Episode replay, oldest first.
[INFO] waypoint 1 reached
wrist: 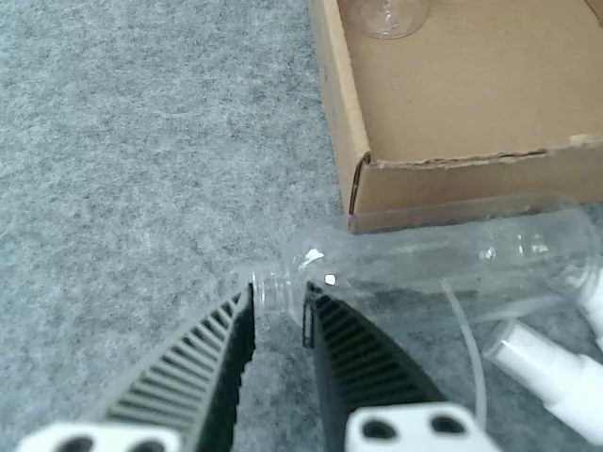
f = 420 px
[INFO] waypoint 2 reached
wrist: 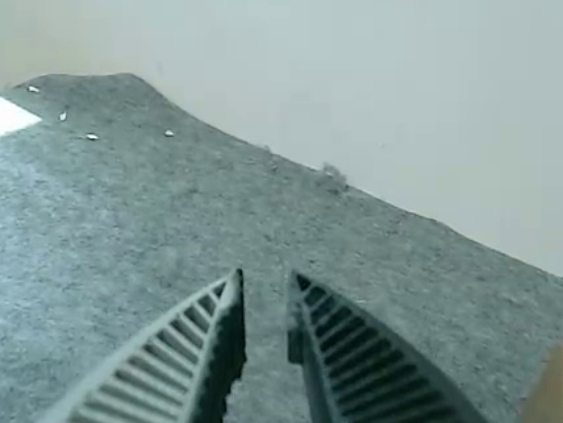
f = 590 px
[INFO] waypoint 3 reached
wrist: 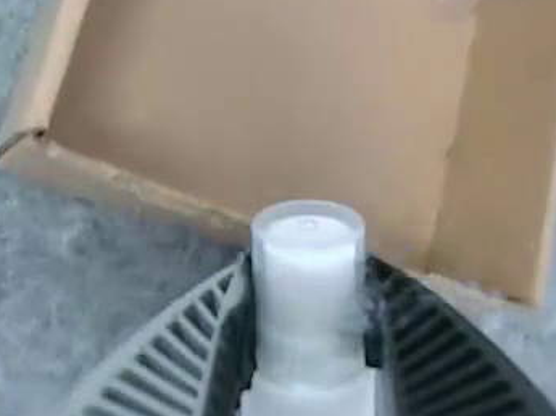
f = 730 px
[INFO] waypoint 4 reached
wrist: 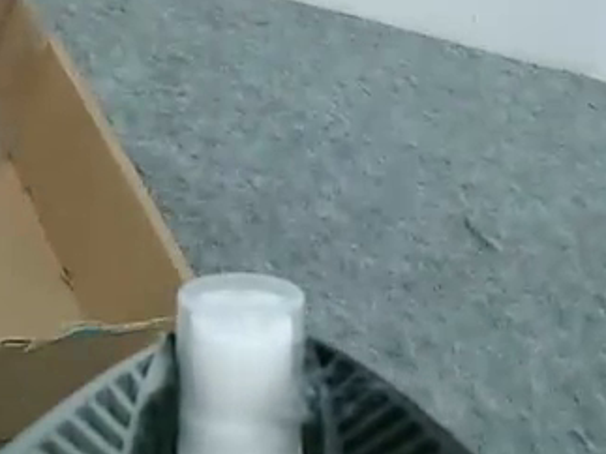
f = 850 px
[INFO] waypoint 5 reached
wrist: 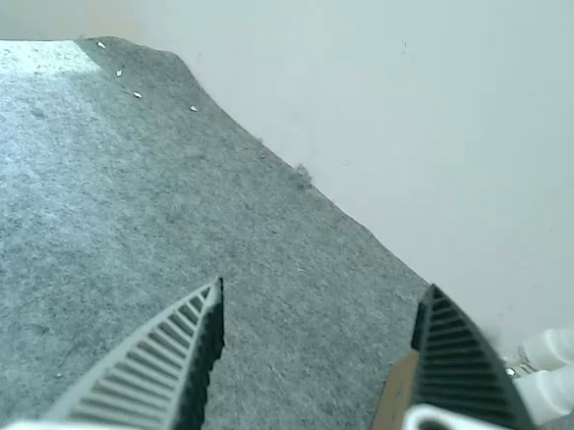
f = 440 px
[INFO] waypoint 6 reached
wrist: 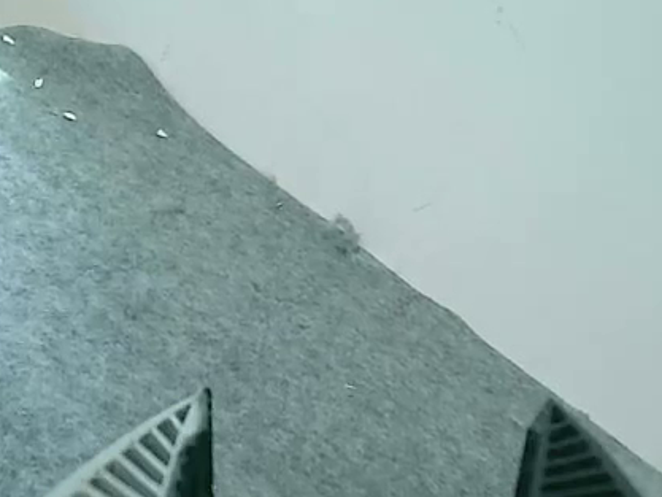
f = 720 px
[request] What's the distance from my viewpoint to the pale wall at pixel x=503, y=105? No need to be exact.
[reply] Approximately 42cm.
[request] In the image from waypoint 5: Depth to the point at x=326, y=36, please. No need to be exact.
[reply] Roughly 42cm.
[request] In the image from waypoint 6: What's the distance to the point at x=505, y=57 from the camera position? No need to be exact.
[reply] 41cm, roughly.
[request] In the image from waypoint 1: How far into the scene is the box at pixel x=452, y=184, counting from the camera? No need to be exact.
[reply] Its depth is about 15cm.
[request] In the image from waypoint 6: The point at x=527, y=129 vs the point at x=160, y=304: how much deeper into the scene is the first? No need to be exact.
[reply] By about 9cm.
